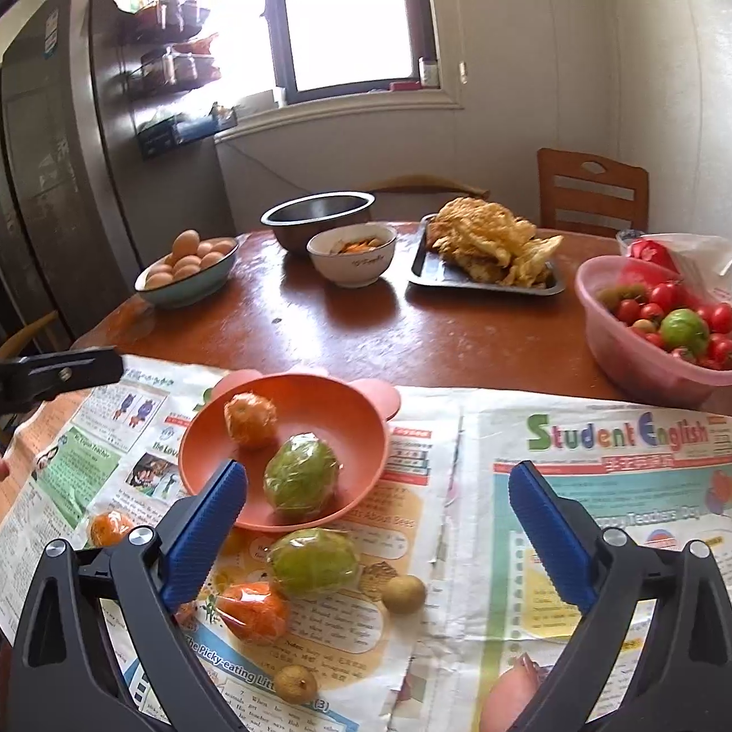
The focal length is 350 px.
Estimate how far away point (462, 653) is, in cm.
13.8
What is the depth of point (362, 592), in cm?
17.2
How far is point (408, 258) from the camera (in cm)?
45.6
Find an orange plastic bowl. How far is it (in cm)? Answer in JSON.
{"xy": [201, 445], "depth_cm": 24.1}
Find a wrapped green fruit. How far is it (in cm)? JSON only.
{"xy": [300, 477], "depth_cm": 19.2}
